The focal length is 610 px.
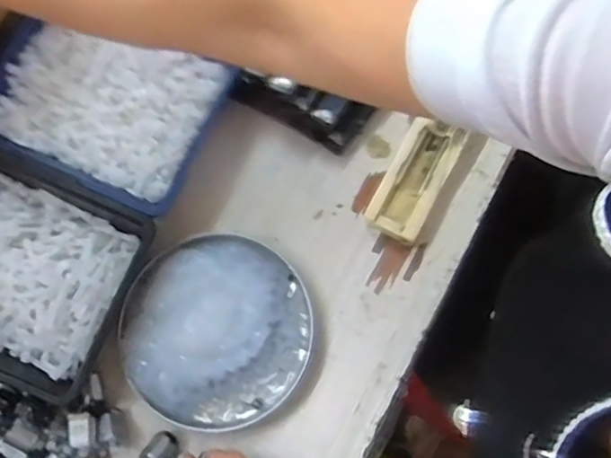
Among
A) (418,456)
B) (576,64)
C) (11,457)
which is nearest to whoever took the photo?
(576,64)

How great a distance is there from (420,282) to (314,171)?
0.124 metres

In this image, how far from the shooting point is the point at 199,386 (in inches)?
18.12

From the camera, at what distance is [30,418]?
16.60 inches

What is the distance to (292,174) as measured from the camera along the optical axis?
507 mm

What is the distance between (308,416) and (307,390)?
19mm

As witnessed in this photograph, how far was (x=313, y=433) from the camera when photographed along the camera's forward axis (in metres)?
0.454

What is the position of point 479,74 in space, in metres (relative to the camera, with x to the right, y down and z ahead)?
(0.065, -0.058, 0.228)

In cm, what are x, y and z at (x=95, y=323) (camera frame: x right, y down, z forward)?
(-15.5, 7.0, 45.2)

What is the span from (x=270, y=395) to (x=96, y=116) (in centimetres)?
25.3

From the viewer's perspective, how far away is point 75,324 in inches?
17.84

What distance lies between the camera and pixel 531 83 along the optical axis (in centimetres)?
22.0

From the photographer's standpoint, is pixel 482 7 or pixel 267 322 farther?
pixel 267 322

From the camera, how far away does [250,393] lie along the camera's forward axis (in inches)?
18.33

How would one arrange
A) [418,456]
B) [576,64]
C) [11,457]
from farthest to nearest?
[418,456] → [11,457] → [576,64]

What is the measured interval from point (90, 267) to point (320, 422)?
209 mm

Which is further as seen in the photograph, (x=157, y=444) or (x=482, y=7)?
(x=157, y=444)

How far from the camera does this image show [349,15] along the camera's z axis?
260mm

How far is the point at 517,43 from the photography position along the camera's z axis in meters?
0.220

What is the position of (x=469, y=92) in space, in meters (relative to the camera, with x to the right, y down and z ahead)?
(0.063, -0.052, 0.234)

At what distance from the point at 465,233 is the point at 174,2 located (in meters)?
0.296

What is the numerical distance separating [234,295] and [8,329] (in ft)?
0.542

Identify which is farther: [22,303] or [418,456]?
[418,456]
